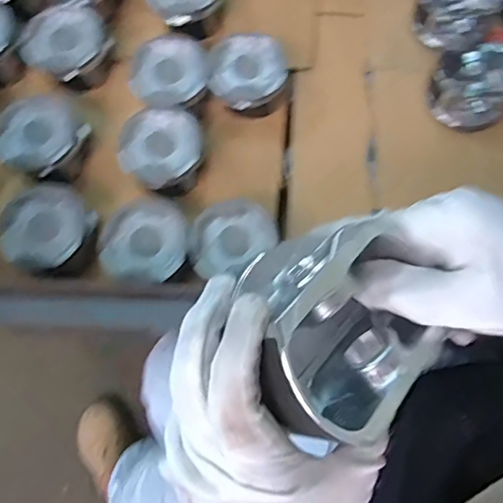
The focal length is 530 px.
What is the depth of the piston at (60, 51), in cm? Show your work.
Endpoints: (18, 46), (114, 46)
True span ≈ 11.8 cm
Apparent span = 114 - 18 = 96 px
Depth = focal length · true span / apparent span = 530 · 11.8 / 96 = 65.1 cm
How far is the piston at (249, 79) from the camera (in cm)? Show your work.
Endpoints: (209, 73), (290, 73)
True span ≈ 10.0 cm
Apparent span = 290 - 209 = 81 px
Depth = focal length · true span / apparent span = 530 · 10.0 / 81 = 65.4 cm
